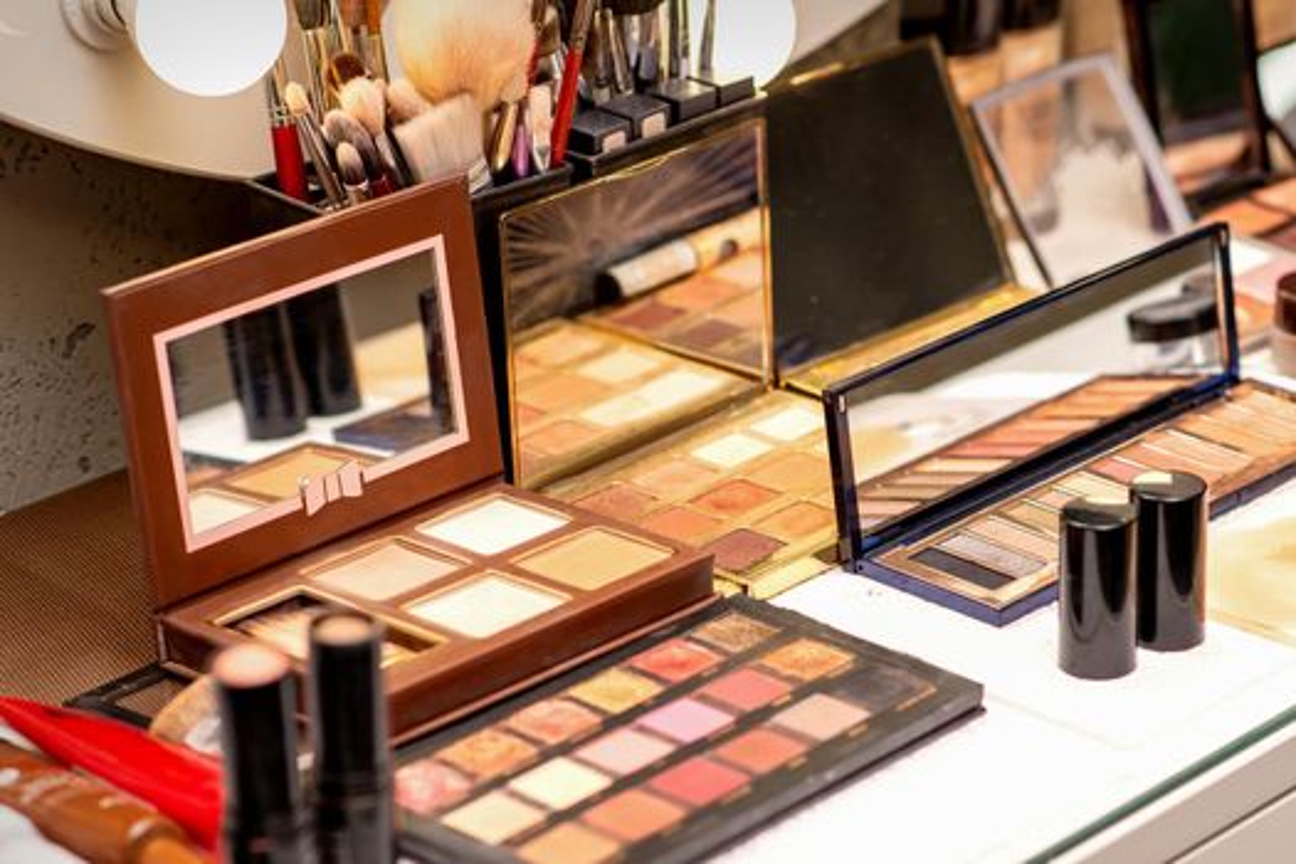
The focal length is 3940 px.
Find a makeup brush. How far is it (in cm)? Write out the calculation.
Pixel: (312, 141)
Edges: (290, 82), (339, 206)
Span in the image = √((339 - 290)² + (206 - 82)²) = 133 px
Actual span ≈ 4.3 cm
Depth = focal length × actual span / span in the image = 3940 × 4.3 / 133 = 127.4 cm
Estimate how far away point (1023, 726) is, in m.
1.23
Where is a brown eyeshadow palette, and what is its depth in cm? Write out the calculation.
Pixel: (462, 591)
Edges: (176, 620), (704, 566)
Span in the image = √((704 - 176)² + (620 - 566)²) = 531 px
Actual span ≈ 16.9 cm
Depth = focal length × actual span / span in the image = 3940 × 16.9 / 531 = 125.4 cm
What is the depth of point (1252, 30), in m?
1.65
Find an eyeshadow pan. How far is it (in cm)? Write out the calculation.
Pixel: (593, 559)
Edges: (519, 566), (670, 551)
Span in the image = √((670 - 519)² + (566 - 551)²) = 152 px
Actual span ≈ 4.9 cm
Depth = focal length × actual span / span in the image = 3940 × 4.9 / 152 = 127.0 cm
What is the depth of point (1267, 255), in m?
1.57
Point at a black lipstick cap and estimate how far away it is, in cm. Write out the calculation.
Pixel: (1171, 559)
Edges: (1171, 472), (1173, 650)
Span in the image = √((1173 - 1171)² + (650 - 472)²) = 178 px
Actual span ≈ 5.7 cm
Depth = focal length × actual span / span in the image = 3940 × 5.7 / 178 = 126.2 cm
